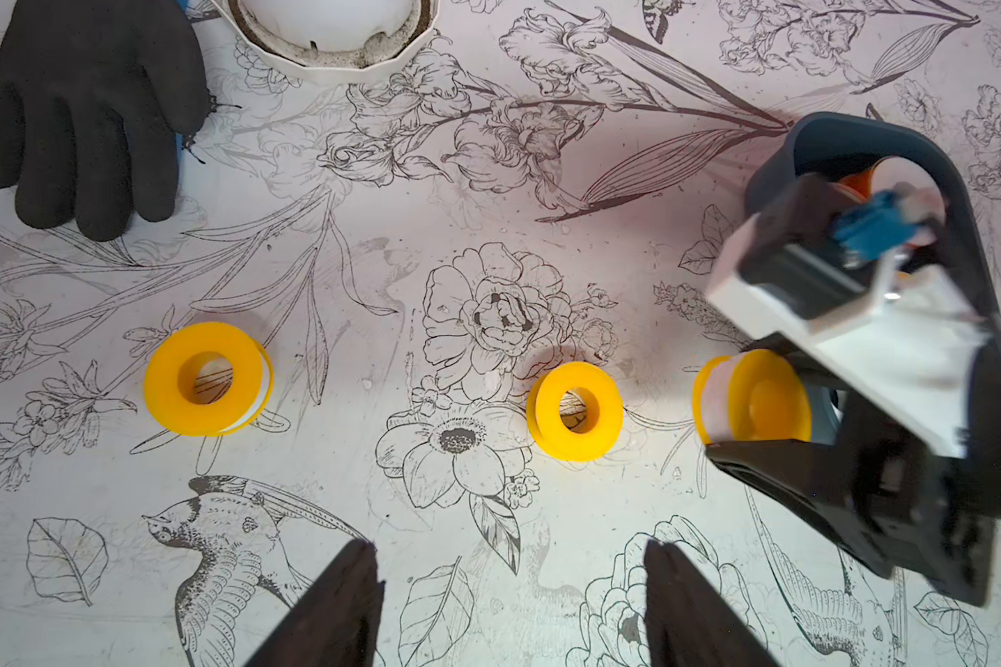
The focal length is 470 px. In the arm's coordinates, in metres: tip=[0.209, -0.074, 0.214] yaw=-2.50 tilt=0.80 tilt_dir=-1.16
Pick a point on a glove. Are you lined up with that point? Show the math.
Glove: pixel (86, 89)
Going straight down, the gripper lands at: (440, 496)
Gap right in the image ≈ -0.221 m
Gap up in the image ≈ 0.220 m
Image right, in the arm's axes = (cos(yaw), sin(yaw)) = (cos(-2.50), sin(-2.50)) = (-0.801, -0.598)
Image up, in the arm's axes = (-sin(yaw), cos(yaw)) = (0.598, -0.801)
Move = gap right × image right + gap up × image up = -0.221 × (-0.801, -0.598) + 0.220 × (0.598, -0.801) = (0.309, -0.044) m
Target = tip + move = (0.209, -0.074) + (0.309, -0.044) = (0.518, -0.118) m
Length of the move = √(0.309² + (-0.044)²) = 0.312 m
Lined up (within 0.02 m)? 0.312 ≥ 0.02, so no
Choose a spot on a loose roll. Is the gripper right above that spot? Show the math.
Loose roll: pixel (574, 409)
Going straight down, the gripper lands at: (440, 496)
Gap right in the image ≈ 0.087 m
Gap up in the image ≈ 0.050 m
Image right, in the arm's axes = (cos(yaw), sin(yaw)) = (cos(-2.50), sin(-2.50)) = (-0.801, -0.598)
Image up, in the arm's axes = (-sin(yaw), cos(yaw)) = (0.598, -0.801)
Move = gap right × image right + gap up × image up = 0.087 × (-0.801, -0.598) + 0.050 × (0.598, -0.801) = (-0.040, -0.092) m
Target = tip + move = (0.209, -0.074) + (-0.040, -0.092) = (0.169, -0.166) m
Length of the move = √((-0.040)² + (-0.092)²) = 0.100 m
Lined up (within 0.02 m)? 0.100 ≥ 0.02, so no
